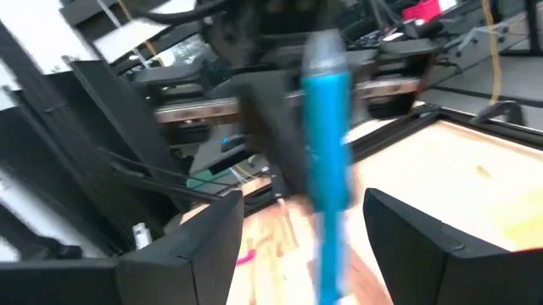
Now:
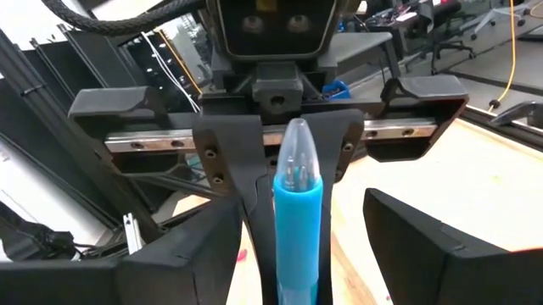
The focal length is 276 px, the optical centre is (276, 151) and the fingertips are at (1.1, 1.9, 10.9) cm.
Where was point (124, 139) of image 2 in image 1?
[173, 109]
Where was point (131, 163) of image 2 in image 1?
[176, 137]
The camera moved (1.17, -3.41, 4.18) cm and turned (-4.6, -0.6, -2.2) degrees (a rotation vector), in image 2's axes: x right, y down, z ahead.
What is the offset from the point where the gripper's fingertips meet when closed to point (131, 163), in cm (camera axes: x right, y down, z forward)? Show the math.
Same point in image 1: (176, 137)
Lens distortion: small
With the camera's turn undone = (176, 137) rotated by (4.6, 0.6, 2.2) degrees = (180, 111)
Disparity in y = 111 - 163 = -52 px
Pixels from centre = 111 - 151 = -40 px
Depth = (focal length · move down - pixels from centre · move ahead) / disparity = (276 · (-3.41) - (-40) · 4.18) / (-52) = (-941.16 - (-167.2)) / (-52) = -773.96 / (-52) = 14.9 cm
Right of the camera = (x - centre x) · depth / focal length = (131 - 276) · 14.9 / 276 = -7.8 cm
Down from the camera = (y - centre y) · depth / focal length = (163 - 151) · 14.9 / 276 = 0.6 cm
Offset = (right, down, depth) - fingertips = (-7.8, 0.6, 14.9) - (1.1, 1.9, 10.9) = (-8.9, -1.3, 4.0) cm
Between the fingers? no
